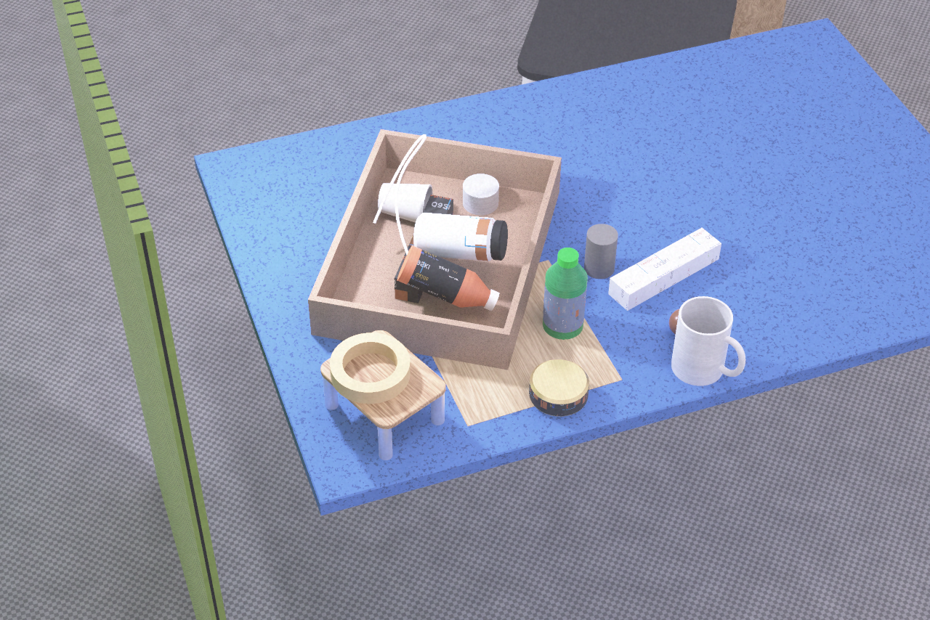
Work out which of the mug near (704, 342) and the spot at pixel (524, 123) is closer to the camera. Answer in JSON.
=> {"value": "mug near (704, 342)"}
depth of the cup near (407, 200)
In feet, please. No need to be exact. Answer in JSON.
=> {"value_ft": 8}
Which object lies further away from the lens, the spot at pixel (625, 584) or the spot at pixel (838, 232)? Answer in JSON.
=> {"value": "spot at pixel (625, 584)"}
